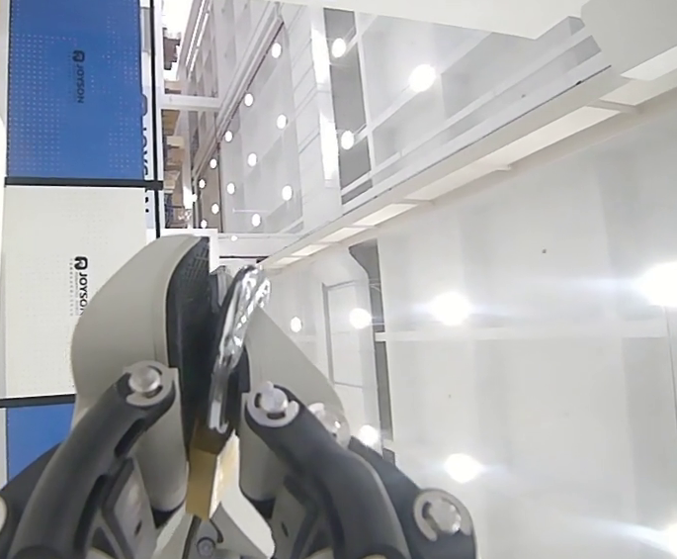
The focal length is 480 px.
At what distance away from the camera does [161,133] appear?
127.56 inches

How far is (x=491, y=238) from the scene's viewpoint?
7.280 meters

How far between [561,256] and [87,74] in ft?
19.469

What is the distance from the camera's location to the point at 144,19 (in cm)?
324.1

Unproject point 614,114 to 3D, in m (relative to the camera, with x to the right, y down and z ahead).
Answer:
(3.100, -1.878, 6.096)

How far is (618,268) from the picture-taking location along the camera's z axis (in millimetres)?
6284

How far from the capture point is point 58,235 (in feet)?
9.528

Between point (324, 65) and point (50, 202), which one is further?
point (324, 65)

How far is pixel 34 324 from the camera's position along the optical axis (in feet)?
9.143

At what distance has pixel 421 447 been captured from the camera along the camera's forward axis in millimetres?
8021

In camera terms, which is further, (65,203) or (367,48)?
(367,48)

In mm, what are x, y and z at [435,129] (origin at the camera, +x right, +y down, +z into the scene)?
(1288, -2045, 6900)

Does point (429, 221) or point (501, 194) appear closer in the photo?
point (501, 194)

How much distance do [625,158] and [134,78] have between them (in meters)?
5.558

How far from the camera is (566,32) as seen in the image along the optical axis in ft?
19.164

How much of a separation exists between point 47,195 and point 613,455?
6.766 m

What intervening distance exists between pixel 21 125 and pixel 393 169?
18.439ft
